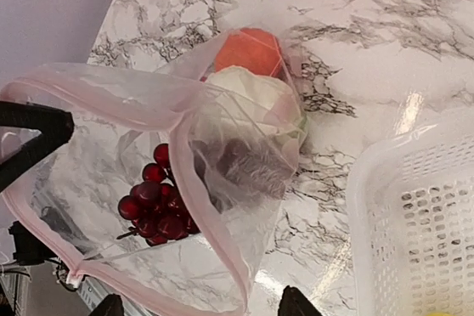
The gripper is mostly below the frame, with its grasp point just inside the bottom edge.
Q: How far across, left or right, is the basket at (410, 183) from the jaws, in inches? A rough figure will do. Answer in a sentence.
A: The arm's lateral step to align the jaws with the basket at (410, 183) is 9in to the right.
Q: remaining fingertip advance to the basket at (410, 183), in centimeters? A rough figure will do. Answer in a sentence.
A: Only counting the approach direction, the basket at (410, 183) is forward of the fingertip plane by 14cm.
